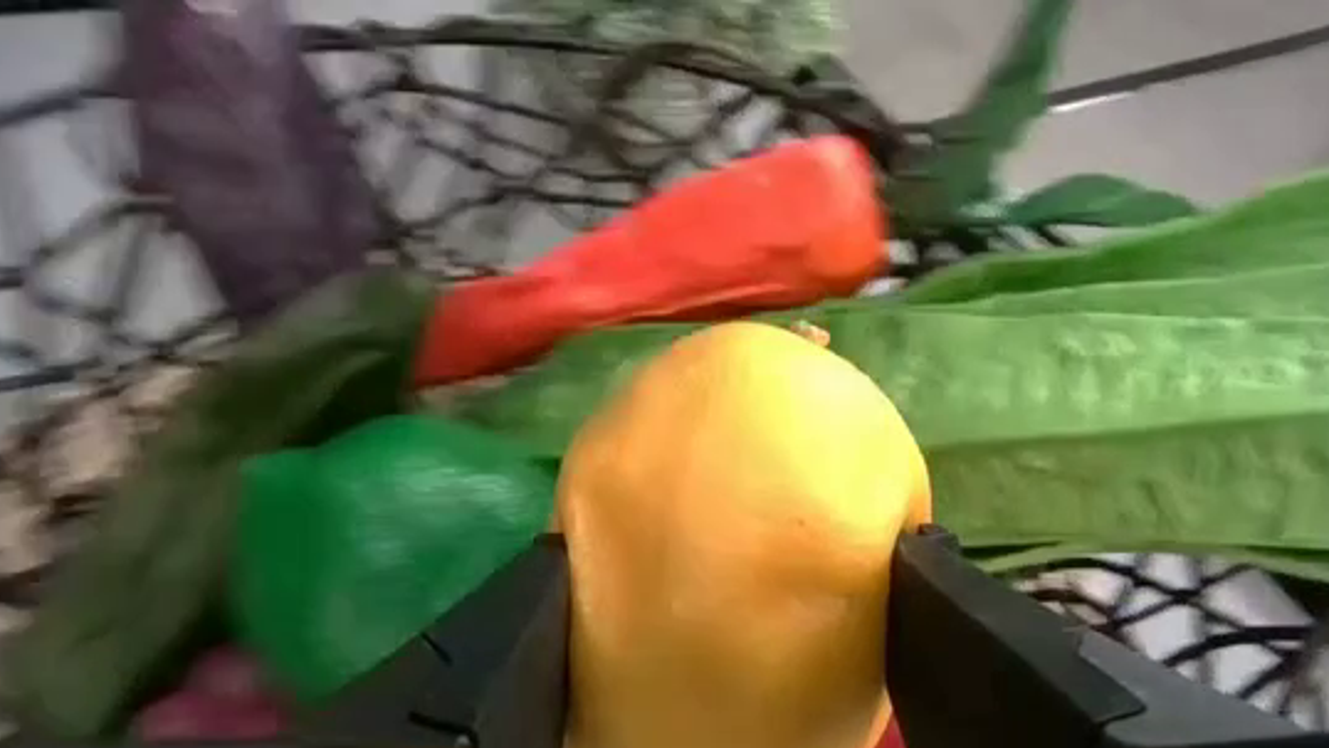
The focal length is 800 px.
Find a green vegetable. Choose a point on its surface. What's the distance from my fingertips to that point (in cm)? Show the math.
Where the fingertips would meet: pixel (744, 575), depth ~ 10.9 cm
Green vegetable: pixel (389, 514), depth ~ 14.2 cm
Ahead = object depth - fingertip depth = 14.2 - 10.9 = 3.3 cm
Right of the fingertips ~ -6.0 cm
Down from the fingertips ~ -0.5 cm
Straight-line distance = sqrt(ahead**2 + right**2 + down**2) = sqrt(3.3**2 + (-6.0)**2 + (-0.5)**2) = 6.9 cm
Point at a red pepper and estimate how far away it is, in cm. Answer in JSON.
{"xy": [757, 238], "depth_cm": 17.8}
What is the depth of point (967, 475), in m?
0.142
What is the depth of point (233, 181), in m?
0.162
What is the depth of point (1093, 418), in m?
0.132
